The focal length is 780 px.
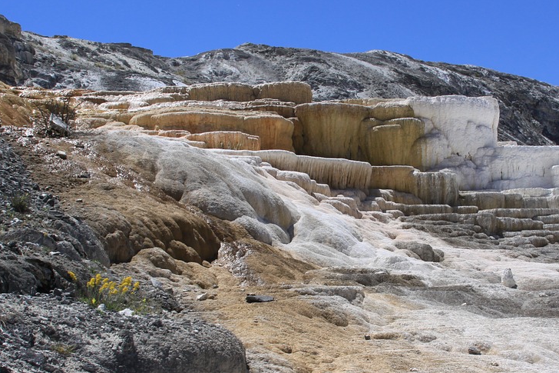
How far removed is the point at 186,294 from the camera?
727cm

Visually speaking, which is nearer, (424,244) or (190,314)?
(190,314)

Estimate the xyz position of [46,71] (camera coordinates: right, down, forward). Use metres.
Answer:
(-8.89, -4.40, 31.34)

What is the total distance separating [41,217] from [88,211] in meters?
1.16

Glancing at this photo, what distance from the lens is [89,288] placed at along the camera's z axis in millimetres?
4919

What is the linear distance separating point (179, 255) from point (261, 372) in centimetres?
360

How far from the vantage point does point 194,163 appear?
1081 centimetres

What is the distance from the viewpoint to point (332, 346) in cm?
629

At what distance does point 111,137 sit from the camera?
11013 mm

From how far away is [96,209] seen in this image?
7929mm

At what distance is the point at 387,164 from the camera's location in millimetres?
21704

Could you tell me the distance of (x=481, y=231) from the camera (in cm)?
1668

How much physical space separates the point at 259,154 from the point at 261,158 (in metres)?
0.17

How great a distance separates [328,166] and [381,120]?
4663mm

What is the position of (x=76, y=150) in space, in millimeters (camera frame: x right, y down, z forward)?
(-2510, -443, 10078)

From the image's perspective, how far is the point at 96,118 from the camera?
57.1ft

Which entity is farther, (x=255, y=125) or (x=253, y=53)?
(x=253, y=53)

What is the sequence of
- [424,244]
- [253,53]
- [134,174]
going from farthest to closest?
[253,53] → [424,244] → [134,174]

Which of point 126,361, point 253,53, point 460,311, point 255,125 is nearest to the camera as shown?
point 126,361

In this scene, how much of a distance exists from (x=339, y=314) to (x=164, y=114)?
12.2 metres

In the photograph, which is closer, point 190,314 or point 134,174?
point 190,314

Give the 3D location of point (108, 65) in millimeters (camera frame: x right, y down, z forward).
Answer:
(-7339, -5203, 35074)

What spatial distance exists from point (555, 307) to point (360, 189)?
9800mm
